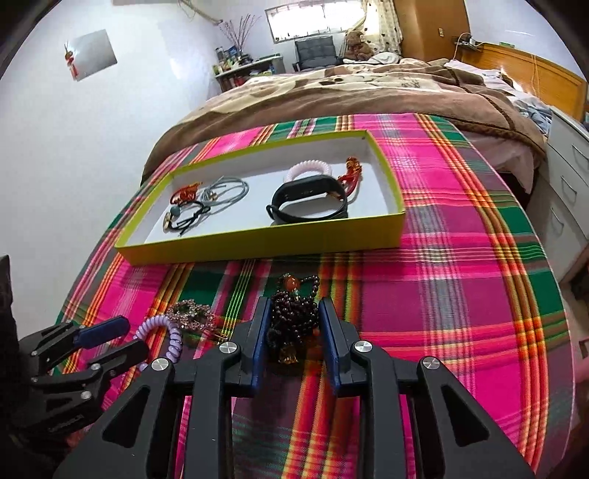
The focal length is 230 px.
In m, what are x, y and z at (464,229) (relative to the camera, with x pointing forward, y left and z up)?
(0.147, -0.141, 0.014)

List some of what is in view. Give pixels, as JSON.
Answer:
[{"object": "pink coil tie", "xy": [309, 168]}, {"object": "dark bead bracelet", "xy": [294, 313]}]

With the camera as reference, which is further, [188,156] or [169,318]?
[188,156]

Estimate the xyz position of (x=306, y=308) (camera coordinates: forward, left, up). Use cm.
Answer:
(11.0, -0.7, -3.1)

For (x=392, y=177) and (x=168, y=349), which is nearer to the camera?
(x=168, y=349)

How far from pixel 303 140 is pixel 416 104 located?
1.899ft

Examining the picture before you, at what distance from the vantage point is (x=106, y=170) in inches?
41.58

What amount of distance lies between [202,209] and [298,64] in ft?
8.924

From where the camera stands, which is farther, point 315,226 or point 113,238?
point 113,238

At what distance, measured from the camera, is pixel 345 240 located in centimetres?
15.3

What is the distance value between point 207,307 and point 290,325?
0.256ft

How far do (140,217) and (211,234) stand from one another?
155mm

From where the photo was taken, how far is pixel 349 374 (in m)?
0.066

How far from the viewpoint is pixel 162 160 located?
760mm

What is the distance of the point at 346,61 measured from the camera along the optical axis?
5.788 feet

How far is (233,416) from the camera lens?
0.103m

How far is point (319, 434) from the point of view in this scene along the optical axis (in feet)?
0.291

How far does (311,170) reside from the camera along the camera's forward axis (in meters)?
0.243
